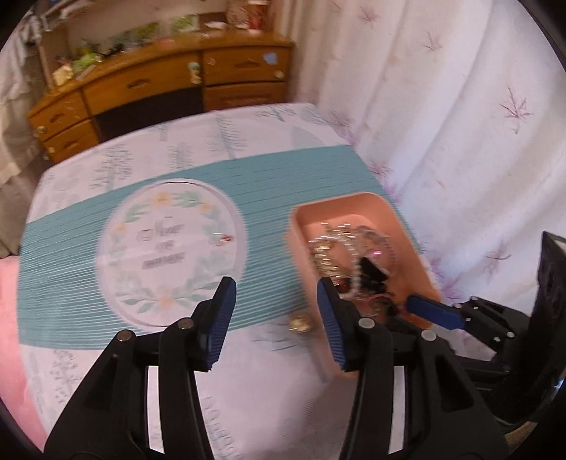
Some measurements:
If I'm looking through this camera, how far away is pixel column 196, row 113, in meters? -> 0.780 meters
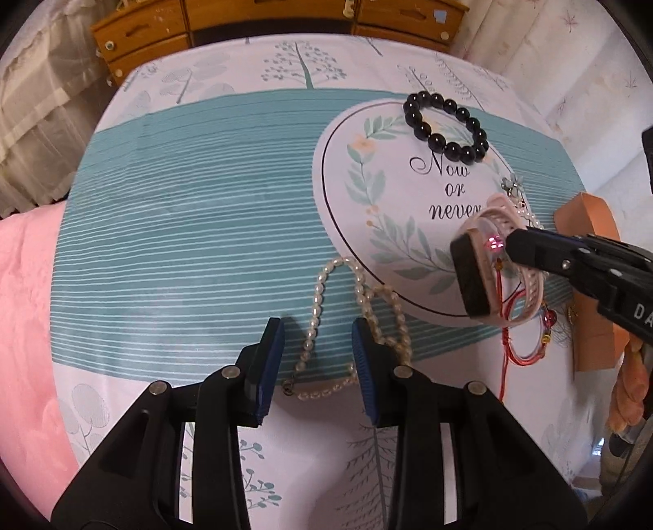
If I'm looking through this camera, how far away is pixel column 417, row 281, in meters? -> 0.145 meters
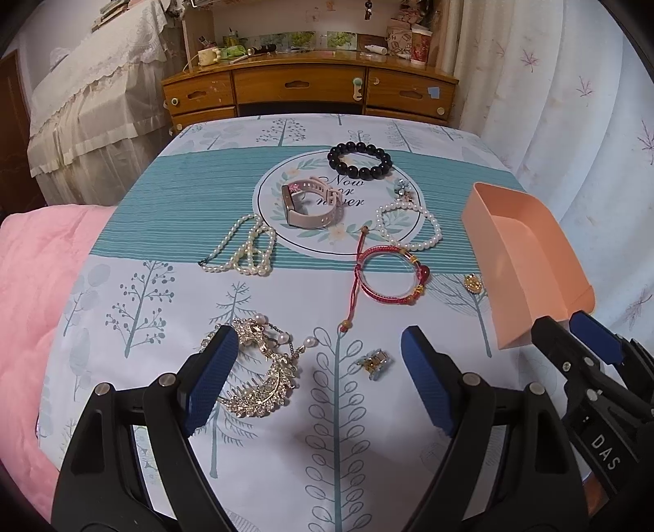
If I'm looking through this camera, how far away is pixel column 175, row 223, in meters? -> 0.264 meters
